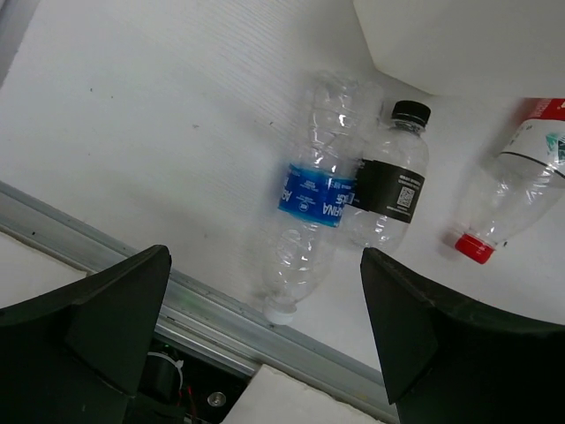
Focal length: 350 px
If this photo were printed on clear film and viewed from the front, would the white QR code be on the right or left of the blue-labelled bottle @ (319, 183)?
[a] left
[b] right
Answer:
[b]
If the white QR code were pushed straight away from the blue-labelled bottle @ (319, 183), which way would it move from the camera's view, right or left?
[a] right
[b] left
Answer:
[a]
